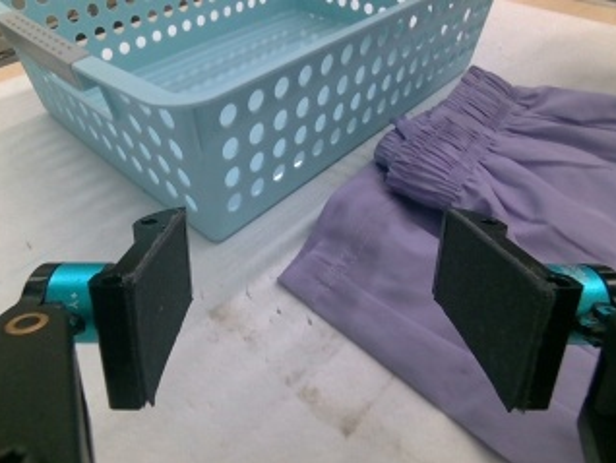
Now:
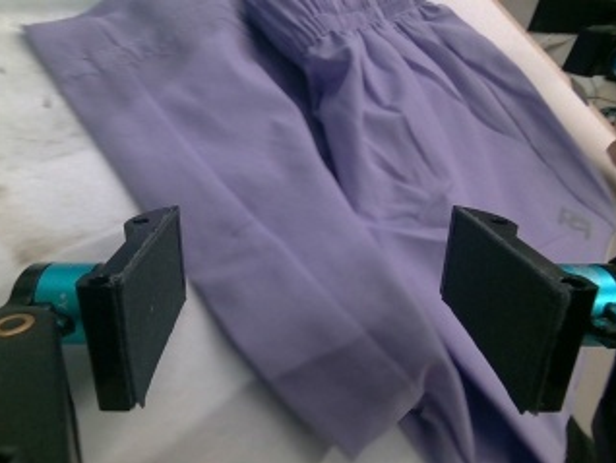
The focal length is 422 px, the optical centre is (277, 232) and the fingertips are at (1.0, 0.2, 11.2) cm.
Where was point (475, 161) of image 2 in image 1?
out of view
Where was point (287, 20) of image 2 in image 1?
[427, 190]
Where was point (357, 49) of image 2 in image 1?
[487, 186]
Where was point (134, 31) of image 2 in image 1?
[337, 250]
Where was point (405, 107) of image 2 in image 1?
[549, 216]
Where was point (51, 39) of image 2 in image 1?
[295, 280]
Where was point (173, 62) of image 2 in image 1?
[370, 262]
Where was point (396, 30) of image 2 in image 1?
[508, 136]
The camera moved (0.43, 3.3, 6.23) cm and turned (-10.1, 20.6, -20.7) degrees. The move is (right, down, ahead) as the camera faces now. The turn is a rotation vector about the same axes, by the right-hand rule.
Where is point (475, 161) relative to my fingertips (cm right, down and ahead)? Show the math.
In image 1: out of view, so can't triangulate
Depth ~ 19.4 cm
Right of the camera = (x - centre x) * depth / focal length = (475 - 277) * 19.4 / 422 = 9.1 cm
Down from the camera = (y - centre y) * depth / focal length = (161 - 232) * 19.4 / 422 = -3.3 cm
From the fingertips = (right, down, depth) - fingertips = (9.1, -3.3, 19.4) - (1.0, 0.2, 11.2) = (8.1, -3.5, 8.2) cm
Between the fingers? no
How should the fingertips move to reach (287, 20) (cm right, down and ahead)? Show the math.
In image 1: (427, 190)
Lens distortion: small
Corrected for the turn = (427, 190) rotated by (10.1, -20.6, 20.7) degrees = (292, 146)
Parallax in y = 146 - 20 = 126 px
Pixels from centre = 146 - 232 = -86 px
Depth = (focal length * move down - pixels from centre * move ahead) / parallax = (422 * 3.3 - (-86) * 6.23) / 126 = (1392.6 - (-535.78)) / 126 = 1928.38 / 126 = 15.3 cm
Right of the camera = (x - centre x) * depth / focal length = (287 - 277) * 15.3 / 422 = 0.4 cm
Down from the camera = (y - centre y) * depth / focal length = (20 - 232) * 15.3 / 422 = -7.7 cm
From the fingertips = (right, down, depth) - fingertips = (0.4, -7.7, 15.3) - (1.0, 0.2, 11.2) = (-0.6, -7.9, 4.1) cm
Between the fingers? no
